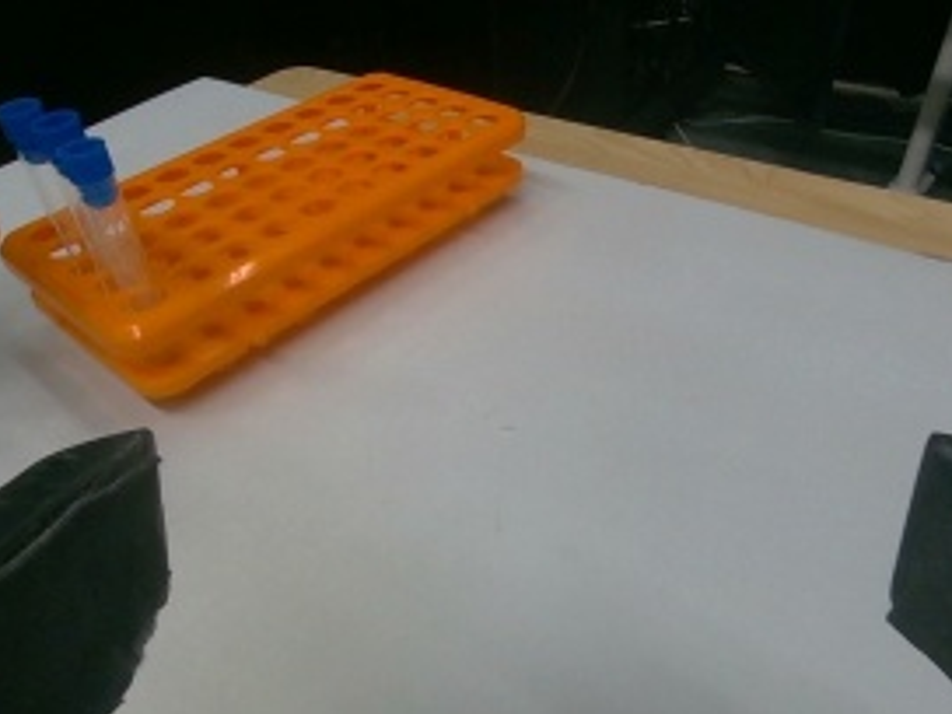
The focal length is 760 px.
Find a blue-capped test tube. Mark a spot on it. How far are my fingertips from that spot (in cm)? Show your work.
Where the fingertips would meet: at (510, 463), depth ≈ 11.2 cm
Blue-capped test tube: at (82, 159), depth ≈ 25.1 cm
Forward = object depth - fingertip depth = 25.1 - 11.2 = 13.9 cm
Right of the fingertips ≈ -13.1 cm
Down from the fingertips ≈ -9.3 cm
Distance = √(forward² + right² + down²) = √(13.9² + (-13.1)² + (-9.3)²) = 21.2 cm
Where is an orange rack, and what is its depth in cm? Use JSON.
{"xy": [278, 215], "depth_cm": 34.1}
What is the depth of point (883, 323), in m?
0.323
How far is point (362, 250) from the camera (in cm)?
36.1
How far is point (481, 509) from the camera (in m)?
0.270
